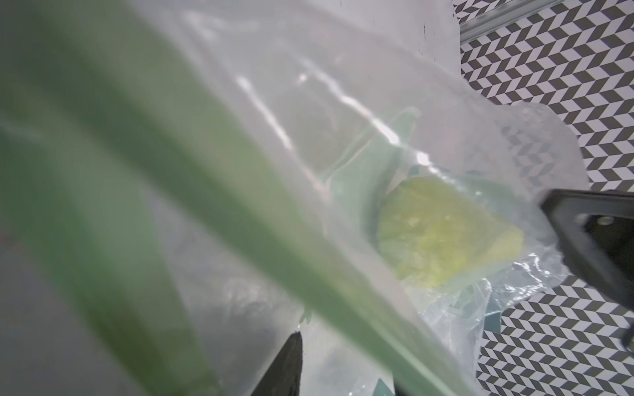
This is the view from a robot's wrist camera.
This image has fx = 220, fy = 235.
If I'm looking through this camera, how far away is the spot at (x=558, y=365)? (in millimeters) Roughly is fine.
Answer: 533 mm
What depth would a depth sensor at the camera report for the spot at (x=511, y=345)? (in millimeters) Roughly is fine.
Answer: 584 mm
Which of these is closer to the viewer: the spot at (x=85, y=332) or the spot at (x=488, y=333)?
Answer: The spot at (x=85, y=332)
camera to the spot at (x=532, y=55) distance pls
(in millimeters) Roughly is fine.
Answer: 508 mm
How far does the camera sit from the spot at (x=65, y=132)? (in millimeters) Roughly is fine.
Answer: 53 mm
The spot at (x=511, y=345) from the spot at (x=85, y=332), distance? (in millimeters) Roughly is fine.
Answer: 820 mm
Tell me how far into the scene the spot at (x=204, y=307) sits, measured from the camera. (in millimeters) Roughly is fine.
Answer: 76 mm
Kindly provide the distance between the spot at (x=204, y=307) and the spot at (x=558, y=365). (in millimeters) Roughly is fine.
Answer: 820 mm
